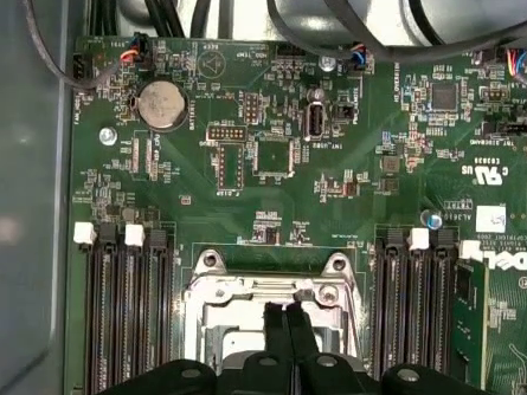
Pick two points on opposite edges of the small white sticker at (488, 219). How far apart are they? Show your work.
Physical size ≈ 1.3 cm
Edges: (476, 219), (506, 219)
Apparent size = 506 − 476 = 30 px
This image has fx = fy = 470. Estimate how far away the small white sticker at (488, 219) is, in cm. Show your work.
Distance from the camera = focal length × physical size / apparent size = 470 × 1.3 / 30 = 20.4 cm
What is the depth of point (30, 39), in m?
0.176
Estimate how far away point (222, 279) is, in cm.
20.2
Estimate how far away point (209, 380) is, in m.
0.107
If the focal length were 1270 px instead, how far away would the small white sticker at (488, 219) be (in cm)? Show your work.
Distance from the camera = focal length × physical size / apparent size = 1270 × 1.3 / 30 = 55.0 cm
